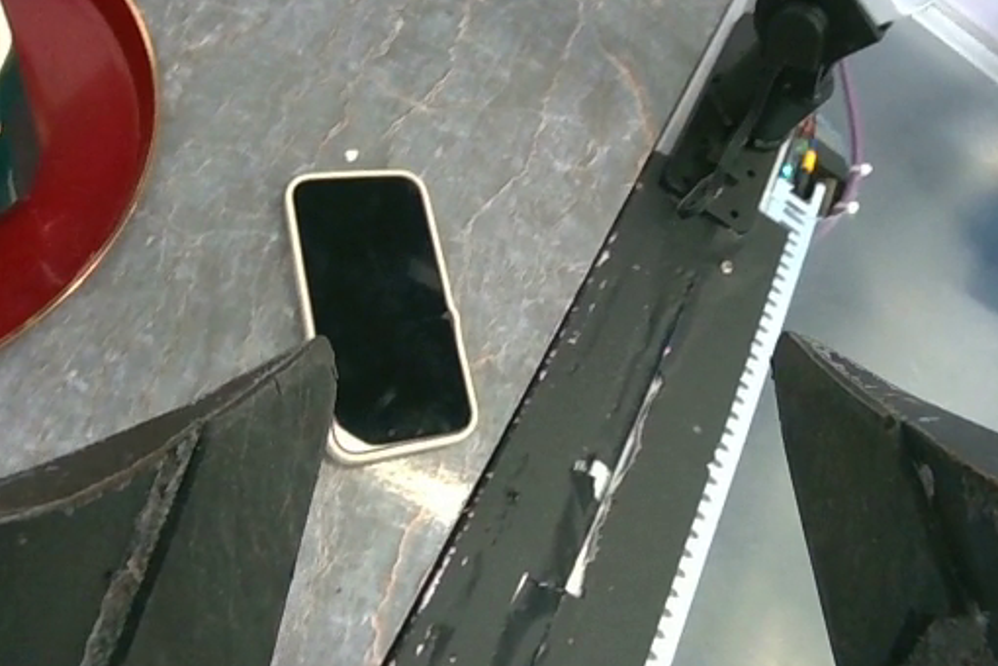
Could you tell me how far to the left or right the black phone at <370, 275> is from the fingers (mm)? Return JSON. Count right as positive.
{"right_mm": -96}
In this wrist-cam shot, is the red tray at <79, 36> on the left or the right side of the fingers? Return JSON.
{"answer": "left"}
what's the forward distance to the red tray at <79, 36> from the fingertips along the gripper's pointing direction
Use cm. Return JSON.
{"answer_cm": 25.5}
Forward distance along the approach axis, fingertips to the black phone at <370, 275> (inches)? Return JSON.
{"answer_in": 6.4}
